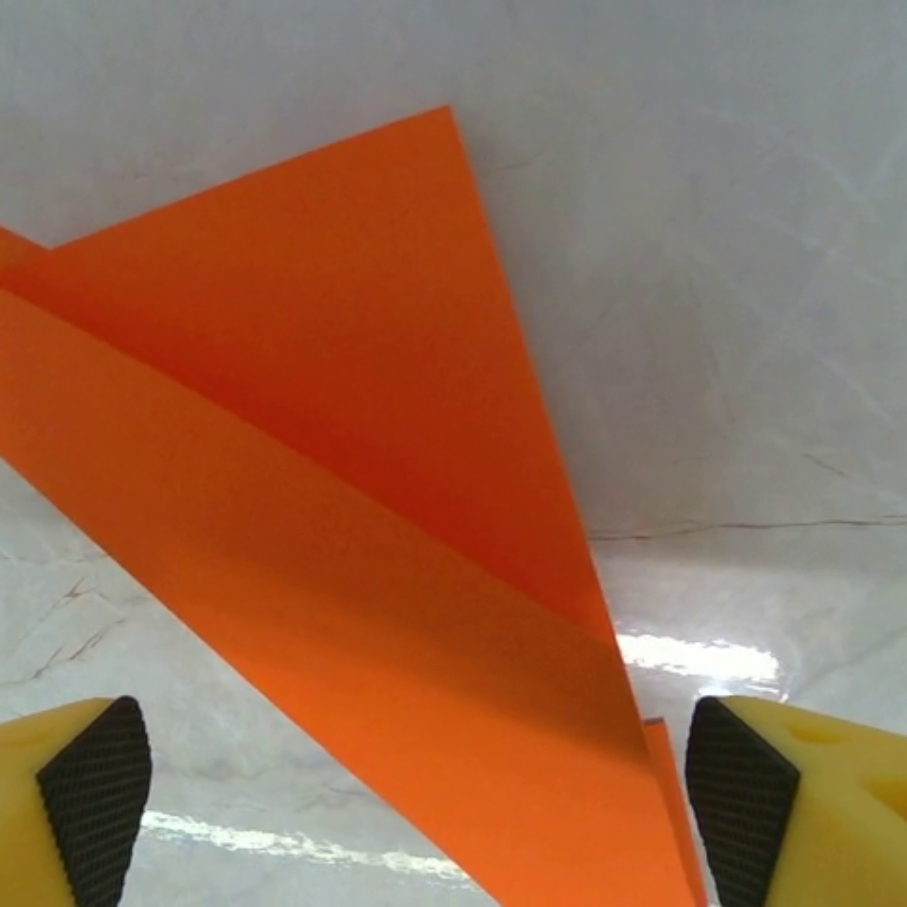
[request] In order to align with the orange sheet at <265, 382>, should the arm translate left or right?
[reply] left
[request] if the hand moves 20 mm straight ahead, does it still fall short of the orange sheet at <265, 382>
(Y/N)
[reply] Y.
[request] In the image, to point at the orange sheet at <265, 382>, up or down for the end effector?
[reply] up
